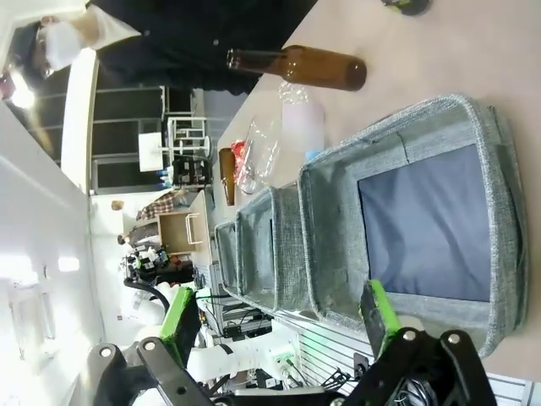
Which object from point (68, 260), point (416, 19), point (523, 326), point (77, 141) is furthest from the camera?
point (77, 141)

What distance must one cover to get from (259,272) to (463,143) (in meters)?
0.592

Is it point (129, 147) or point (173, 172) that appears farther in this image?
point (129, 147)

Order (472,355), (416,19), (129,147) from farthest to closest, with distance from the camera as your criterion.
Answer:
(129,147) > (416,19) > (472,355)

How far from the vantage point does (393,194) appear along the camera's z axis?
370mm

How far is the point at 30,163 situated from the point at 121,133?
10.400ft

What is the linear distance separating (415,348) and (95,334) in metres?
5.573

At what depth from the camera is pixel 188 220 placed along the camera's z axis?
2.637 metres

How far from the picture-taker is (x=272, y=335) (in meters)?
1.031

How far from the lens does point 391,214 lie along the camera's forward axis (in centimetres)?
37.5

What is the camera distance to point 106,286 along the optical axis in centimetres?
504.3

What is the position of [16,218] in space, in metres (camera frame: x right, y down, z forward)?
(-2.516, 0.088, 2.276)

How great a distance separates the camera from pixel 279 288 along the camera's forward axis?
48.1cm

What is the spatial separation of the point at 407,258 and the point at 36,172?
3.904 m

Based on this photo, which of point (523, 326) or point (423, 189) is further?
point (423, 189)

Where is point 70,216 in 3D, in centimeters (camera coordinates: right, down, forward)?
(-318.0, 11.5, 413.2)

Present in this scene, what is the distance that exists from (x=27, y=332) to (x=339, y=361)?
2857 millimetres

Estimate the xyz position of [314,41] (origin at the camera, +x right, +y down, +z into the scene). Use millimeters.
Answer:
(79, -312, 509)

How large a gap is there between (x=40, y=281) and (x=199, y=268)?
6.171 feet

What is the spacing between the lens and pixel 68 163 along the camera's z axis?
4964mm

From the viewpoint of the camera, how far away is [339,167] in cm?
43.5

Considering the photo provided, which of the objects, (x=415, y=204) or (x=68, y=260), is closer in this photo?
(x=415, y=204)

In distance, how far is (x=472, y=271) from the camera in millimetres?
264
